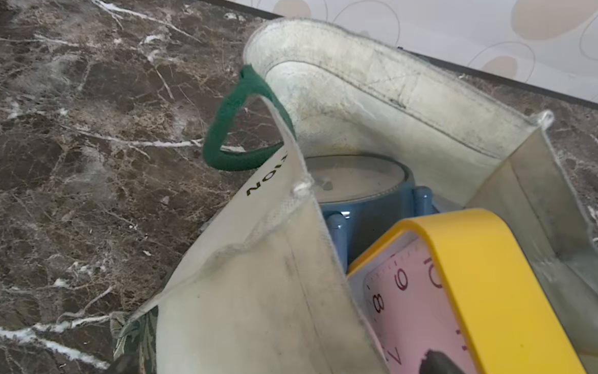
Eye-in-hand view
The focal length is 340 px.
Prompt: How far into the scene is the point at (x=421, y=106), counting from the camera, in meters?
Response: 0.217 m.

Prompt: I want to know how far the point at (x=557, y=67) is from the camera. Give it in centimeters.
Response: 54.7 cm.

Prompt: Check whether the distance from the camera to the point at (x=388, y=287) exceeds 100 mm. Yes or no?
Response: Yes.

